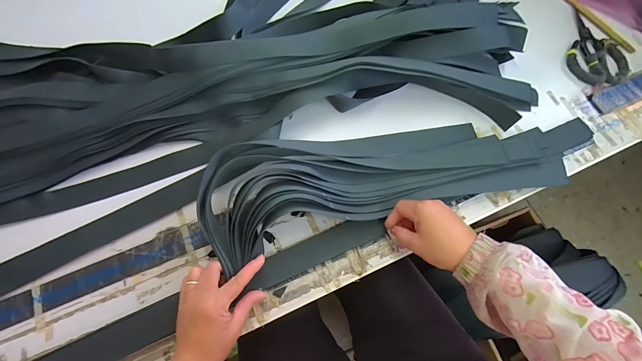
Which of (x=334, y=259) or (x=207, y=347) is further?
(x=334, y=259)

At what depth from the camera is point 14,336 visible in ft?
1.295

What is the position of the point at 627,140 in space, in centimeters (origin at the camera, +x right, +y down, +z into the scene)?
(51.5, -6.8, 50.9)

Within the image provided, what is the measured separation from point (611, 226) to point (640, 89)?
0.954 meters

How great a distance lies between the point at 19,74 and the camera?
1.659 feet

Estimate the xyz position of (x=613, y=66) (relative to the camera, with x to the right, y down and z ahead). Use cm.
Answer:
(53.6, -20.9, 55.4)

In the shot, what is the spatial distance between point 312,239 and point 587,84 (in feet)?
1.854

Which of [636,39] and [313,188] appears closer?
[313,188]

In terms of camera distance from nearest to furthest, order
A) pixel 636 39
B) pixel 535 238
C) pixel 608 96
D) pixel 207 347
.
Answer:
1. pixel 207 347
2. pixel 608 96
3. pixel 636 39
4. pixel 535 238

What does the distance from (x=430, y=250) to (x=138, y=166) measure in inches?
18.28

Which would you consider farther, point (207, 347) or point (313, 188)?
point (313, 188)

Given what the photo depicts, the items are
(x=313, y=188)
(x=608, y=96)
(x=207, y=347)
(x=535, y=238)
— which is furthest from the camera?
(x=535, y=238)

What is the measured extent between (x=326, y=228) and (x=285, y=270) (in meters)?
0.086

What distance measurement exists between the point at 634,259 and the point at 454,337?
48.18 inches

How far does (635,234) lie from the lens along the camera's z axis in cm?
118.9

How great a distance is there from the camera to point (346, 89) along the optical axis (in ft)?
1.613

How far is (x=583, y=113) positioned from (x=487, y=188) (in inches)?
9.30

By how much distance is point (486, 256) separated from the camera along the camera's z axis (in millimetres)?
321

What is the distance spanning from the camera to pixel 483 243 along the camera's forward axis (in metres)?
0.334

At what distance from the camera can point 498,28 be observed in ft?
1.687

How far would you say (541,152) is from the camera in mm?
479

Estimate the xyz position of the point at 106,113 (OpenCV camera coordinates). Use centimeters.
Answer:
(-34.5, -10.8, 48.6)

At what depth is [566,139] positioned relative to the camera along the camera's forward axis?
50.0 cm
